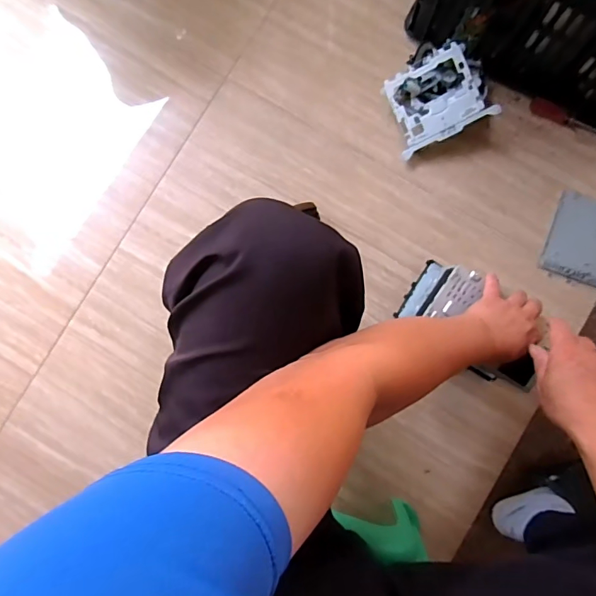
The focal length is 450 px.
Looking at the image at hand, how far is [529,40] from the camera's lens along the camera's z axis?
0.780 metres

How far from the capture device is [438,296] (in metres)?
0.644

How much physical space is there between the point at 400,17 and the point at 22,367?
0.970 m

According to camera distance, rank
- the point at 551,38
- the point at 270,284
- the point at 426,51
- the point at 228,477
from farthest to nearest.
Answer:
the point at 426,51 > the point at 551,38 > the point at 270,284 > the point at 228,477

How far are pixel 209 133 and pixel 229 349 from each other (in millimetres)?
640

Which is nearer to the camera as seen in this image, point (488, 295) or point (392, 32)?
point (488, 295)

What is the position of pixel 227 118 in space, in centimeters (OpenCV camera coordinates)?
(-13.5, -33.9, 87.8)

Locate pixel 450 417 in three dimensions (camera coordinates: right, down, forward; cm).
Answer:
(27.3, 21.5, 81.0)

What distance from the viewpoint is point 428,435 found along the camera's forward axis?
812 millimetres

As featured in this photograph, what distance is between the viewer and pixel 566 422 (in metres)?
0.457

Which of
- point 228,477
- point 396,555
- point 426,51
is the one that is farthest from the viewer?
point 426,51

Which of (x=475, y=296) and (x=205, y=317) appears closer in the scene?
(x=205, y=317)

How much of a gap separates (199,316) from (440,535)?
2.215 feet

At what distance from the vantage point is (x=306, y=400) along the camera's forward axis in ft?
0.974

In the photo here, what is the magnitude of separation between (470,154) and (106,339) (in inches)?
29.89

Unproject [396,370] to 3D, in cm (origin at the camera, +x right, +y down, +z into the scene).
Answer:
(7.7, 5.7, 35.5)

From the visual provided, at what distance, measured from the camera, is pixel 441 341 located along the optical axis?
0.432 meters

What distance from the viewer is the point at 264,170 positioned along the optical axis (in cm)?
86.7

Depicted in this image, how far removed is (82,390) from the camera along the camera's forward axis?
812mm

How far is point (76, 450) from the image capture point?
2.591ft

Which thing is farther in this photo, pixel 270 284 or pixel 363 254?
pixel 363 254

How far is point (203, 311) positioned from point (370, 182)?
0.601 meters

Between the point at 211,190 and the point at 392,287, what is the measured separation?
38.2 cm
